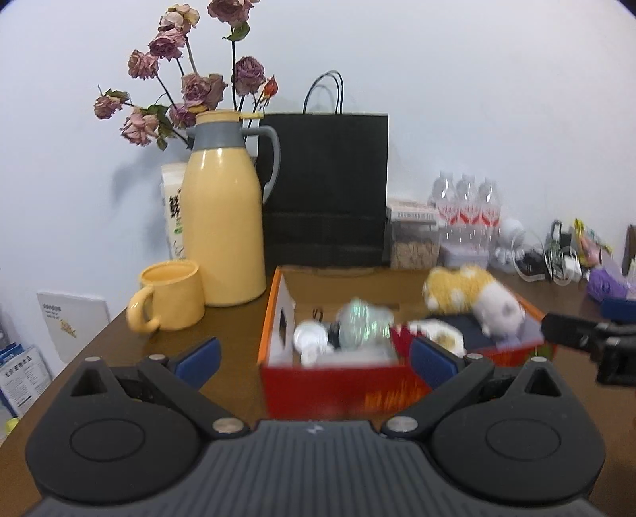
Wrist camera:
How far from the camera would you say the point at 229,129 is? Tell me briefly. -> From where the picture was taken, the point at 229,129 is about 41.2cm away.
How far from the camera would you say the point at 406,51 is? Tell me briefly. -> From where the picture was taken, the point at 406,51 is about 54.2cm away.
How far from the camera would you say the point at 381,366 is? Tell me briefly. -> From where the picture was taken, the point at 381,366 is about 22.6cm away.
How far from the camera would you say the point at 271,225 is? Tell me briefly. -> From where the picture was taken, the point at 271,225 is about 57.9cm away.
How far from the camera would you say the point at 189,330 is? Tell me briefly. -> From where the picture was taken, the point at 189,330 is about 39.4cm away.
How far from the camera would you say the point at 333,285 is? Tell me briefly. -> From where the picture was taken, the point at 333,285 is about 44.7cm away.
